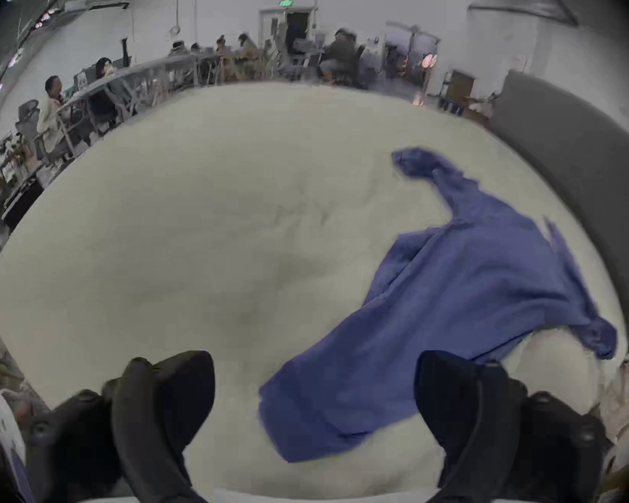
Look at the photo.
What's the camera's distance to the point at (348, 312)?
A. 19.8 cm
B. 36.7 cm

A

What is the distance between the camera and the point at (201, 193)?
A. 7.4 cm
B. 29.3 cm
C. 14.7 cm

B

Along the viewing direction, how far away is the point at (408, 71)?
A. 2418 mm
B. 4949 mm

B

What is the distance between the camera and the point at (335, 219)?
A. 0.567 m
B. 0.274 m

B

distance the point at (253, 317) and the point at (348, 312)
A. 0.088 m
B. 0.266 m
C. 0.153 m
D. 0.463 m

A

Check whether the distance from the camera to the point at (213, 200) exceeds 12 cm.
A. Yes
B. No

A

